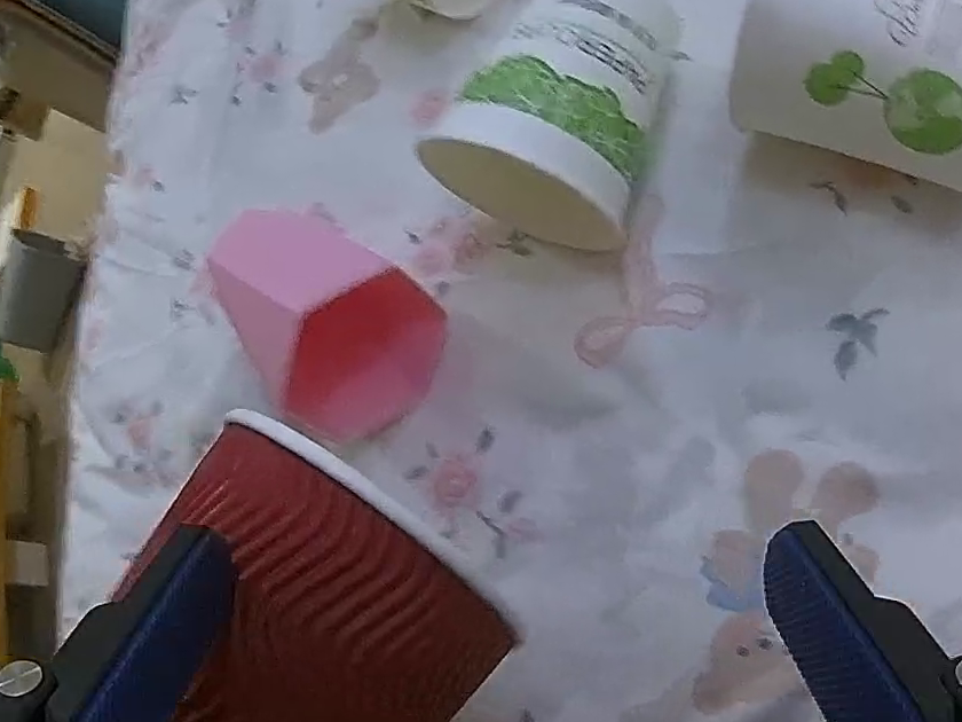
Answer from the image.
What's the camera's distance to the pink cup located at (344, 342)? 23.1 centimeters
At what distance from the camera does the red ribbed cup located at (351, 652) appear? 11.2 centimeters
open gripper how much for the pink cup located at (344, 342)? 5.8 centimeters
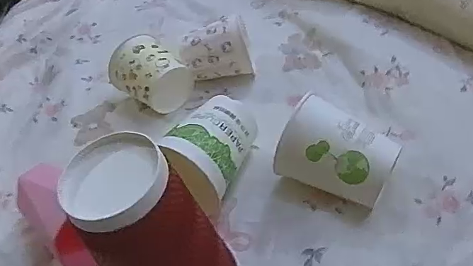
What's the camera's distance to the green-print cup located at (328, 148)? 29.9 centimeters
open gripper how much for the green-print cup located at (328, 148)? 5.7 centimeters
